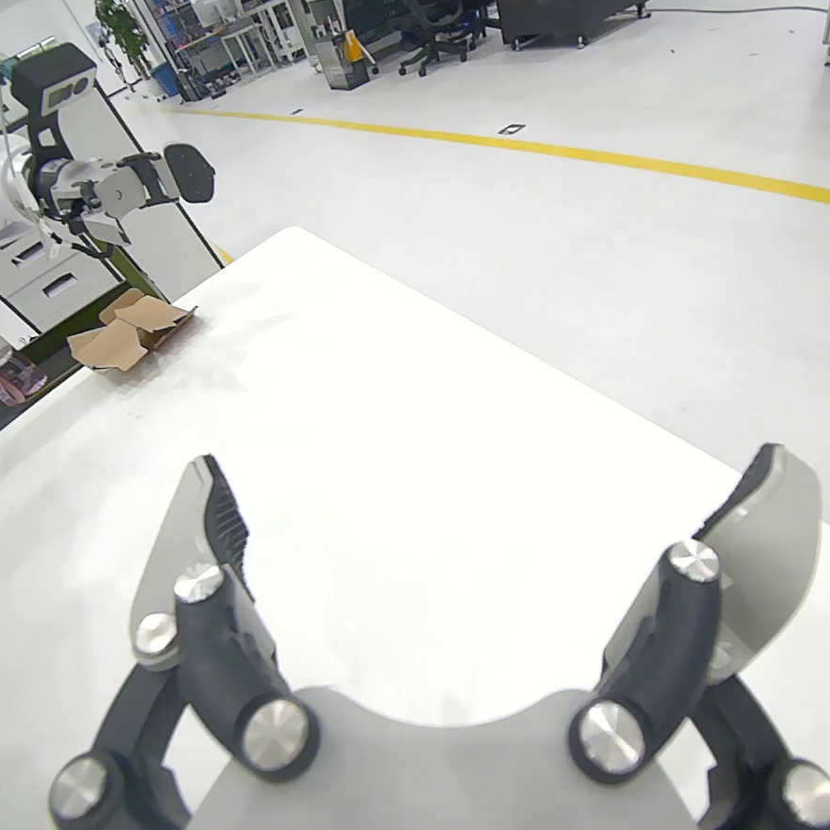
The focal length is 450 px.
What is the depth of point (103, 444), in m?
0.51
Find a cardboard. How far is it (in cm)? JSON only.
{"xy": [137, 321], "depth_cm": 57.3}
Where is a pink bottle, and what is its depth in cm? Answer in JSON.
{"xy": [8, 372], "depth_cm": 90.2}
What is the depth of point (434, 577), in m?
0.31
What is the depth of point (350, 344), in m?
0.50
